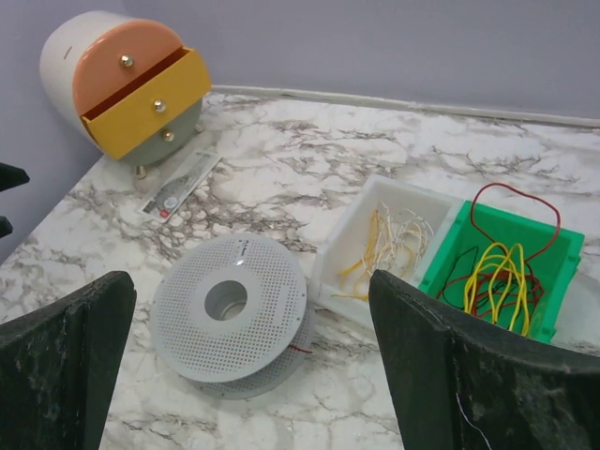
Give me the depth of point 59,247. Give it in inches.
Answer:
27.3 inches
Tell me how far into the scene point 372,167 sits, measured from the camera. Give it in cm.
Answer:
66.8 centimeters
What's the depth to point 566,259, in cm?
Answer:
43.0 centimeters
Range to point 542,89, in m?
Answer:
0.651 meters
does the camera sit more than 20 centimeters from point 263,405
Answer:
yes
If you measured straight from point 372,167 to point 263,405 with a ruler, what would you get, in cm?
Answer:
39.5 centimeters
